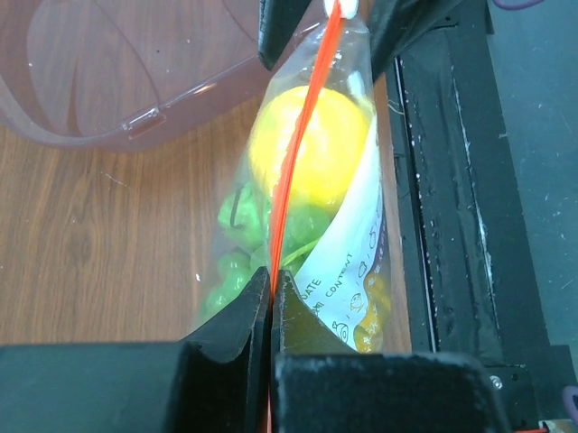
[INFO] farther item, the surface at (265, 15) vs the surface at (238, 32): the surface at (238, 32)
[INFO] deeper object, the surface at (86, 111) vs the surface at (157, 330): the surface at (86, 111)
[INFO] camera range to the surface at (398, 176): 16 in
[INFO] est. distance the surface at (265, 15) to the surface at (86, 111): 15 in
[INFO] the surface at (441, 182) depth value: 16 in
[INFO] real distance the surface at (157, 330) to the surface at (398, 176): 13 in
[INFO] depth at the surface at (372, 232): 6 in
